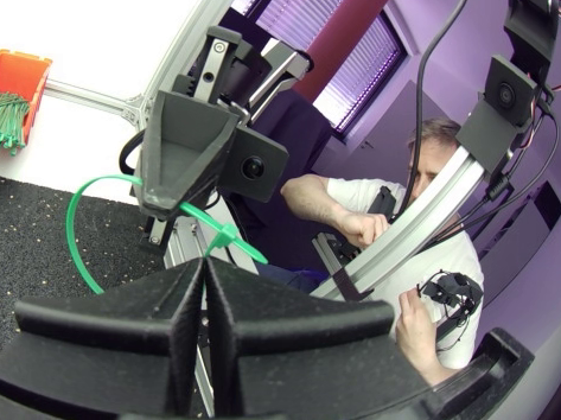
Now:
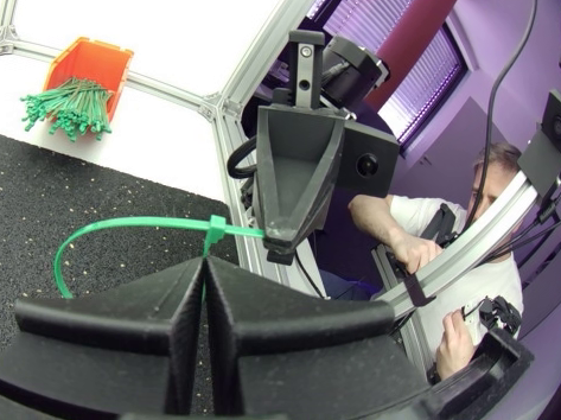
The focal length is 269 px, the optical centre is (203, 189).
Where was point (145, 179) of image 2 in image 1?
[64, 191]
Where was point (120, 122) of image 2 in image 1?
[40, 135]
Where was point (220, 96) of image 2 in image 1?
[142, 98]
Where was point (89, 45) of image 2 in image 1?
[9, 57]
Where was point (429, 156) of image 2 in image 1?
[370, 140]
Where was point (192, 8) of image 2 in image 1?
[112, 11]
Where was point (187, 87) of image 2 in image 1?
[110, 91]
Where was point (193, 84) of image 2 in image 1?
[116, 88]
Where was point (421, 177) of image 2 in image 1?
[363, 160]
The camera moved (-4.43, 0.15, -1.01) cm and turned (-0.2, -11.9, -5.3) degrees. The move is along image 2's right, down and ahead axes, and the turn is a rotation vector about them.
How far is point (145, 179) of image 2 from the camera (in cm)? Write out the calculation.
Match in image 1: (64, 191)
Lens distortion: too large to triangulate
Depth: about 46.2 cm
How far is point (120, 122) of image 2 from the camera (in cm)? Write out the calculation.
Match in image 1: (40, 135)
Lens distortion: too large to triangulate
Depth: about 55.9 cm
